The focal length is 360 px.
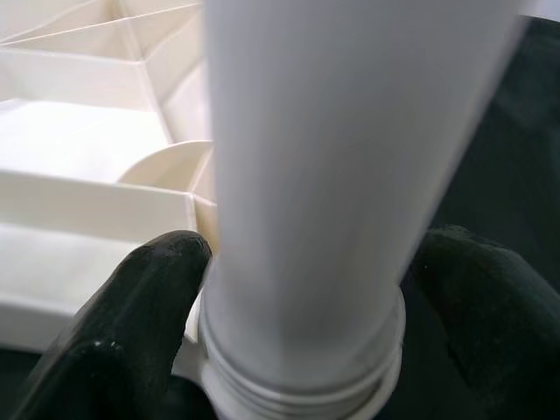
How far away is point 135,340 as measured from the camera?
58 mm

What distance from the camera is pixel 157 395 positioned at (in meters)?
0.06

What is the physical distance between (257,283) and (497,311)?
0.04 metres

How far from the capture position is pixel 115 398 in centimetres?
5.6

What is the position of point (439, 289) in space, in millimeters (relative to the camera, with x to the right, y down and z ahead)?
(35, 18, 77)

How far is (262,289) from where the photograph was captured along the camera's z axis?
2.46 inches

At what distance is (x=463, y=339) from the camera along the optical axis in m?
0.07

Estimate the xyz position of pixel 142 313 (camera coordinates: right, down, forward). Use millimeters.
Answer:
(-24, 19, 62)

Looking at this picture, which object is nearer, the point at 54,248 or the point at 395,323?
the point at 395,323

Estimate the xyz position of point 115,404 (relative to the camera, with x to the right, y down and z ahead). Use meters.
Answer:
(-0.026, 0.032, 0.056)

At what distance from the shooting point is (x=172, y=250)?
7.5 centimetres

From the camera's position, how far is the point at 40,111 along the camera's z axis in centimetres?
26.9

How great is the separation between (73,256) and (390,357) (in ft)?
0.52

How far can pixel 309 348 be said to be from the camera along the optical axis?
64 mm

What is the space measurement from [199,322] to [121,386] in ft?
0.09

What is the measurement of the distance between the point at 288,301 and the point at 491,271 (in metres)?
0.04

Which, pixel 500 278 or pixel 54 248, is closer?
pixel 500 278

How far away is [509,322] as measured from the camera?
62 mm

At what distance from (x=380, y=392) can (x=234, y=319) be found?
0.03 m

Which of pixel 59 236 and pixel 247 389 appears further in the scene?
pixel 59 236

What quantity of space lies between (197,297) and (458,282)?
0.183 ft
